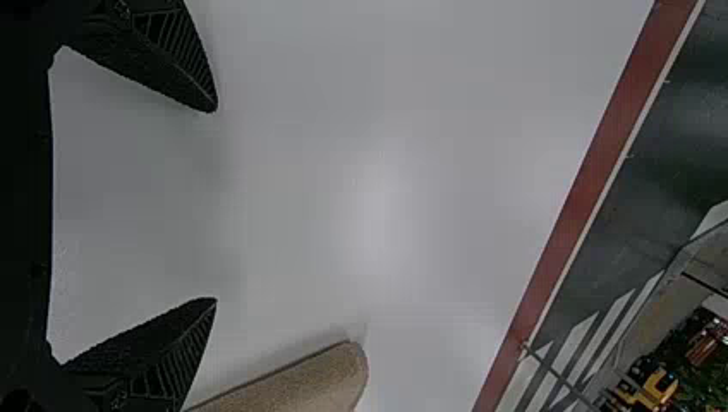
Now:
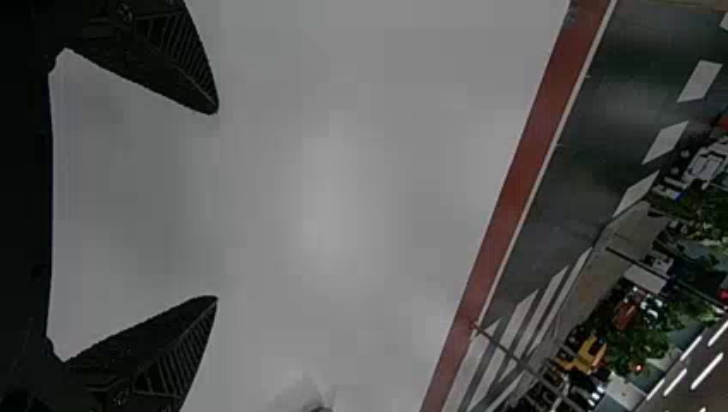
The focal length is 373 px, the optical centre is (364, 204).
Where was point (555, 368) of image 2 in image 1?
[615, 400]
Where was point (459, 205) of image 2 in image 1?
[513, 221]
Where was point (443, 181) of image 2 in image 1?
[496, 193]
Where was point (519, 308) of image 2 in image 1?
[575, 331]
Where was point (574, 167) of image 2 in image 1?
[646, 181]
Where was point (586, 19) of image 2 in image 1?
[669, 18]
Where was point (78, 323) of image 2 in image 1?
[78, 333]
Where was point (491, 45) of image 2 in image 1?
[561, 37]
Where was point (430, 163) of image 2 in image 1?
[481, 173]
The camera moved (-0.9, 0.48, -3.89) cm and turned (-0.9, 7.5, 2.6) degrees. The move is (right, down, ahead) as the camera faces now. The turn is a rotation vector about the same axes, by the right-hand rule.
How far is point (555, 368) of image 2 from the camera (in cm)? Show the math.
Match in image 1: (615, 400)
Lens distortion: small
Without the rotation = (615, 400) rotated by (0.9, -7.5, -2.6) degrees = (555, 369)
Shift in y = 369 − 368 = 1 px, too small to triangulate
Estimated depth ≈ 809.5 cm
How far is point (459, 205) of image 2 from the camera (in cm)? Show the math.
Match in image 1: (513, 221)
Lens distortion: small
Without the rotation = (513, 221) rotated by (0.9, -7.5, -2.6) degrees = (459, 209)
Shift in y = 209 − 205 = 4 px, too small to triangulate
Estimated depth ≈ 47.3 cm
